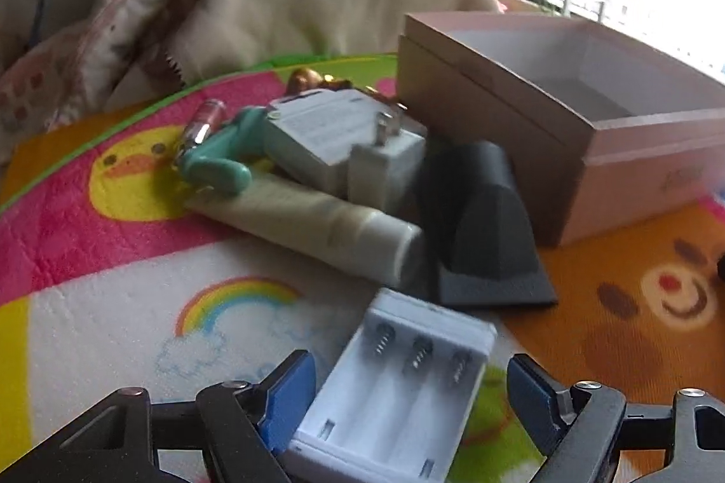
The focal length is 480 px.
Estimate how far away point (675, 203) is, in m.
0.265
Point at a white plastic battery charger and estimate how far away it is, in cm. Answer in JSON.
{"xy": [401, 393], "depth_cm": 15.0}
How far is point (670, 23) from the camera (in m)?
1.944
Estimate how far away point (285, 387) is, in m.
0.112
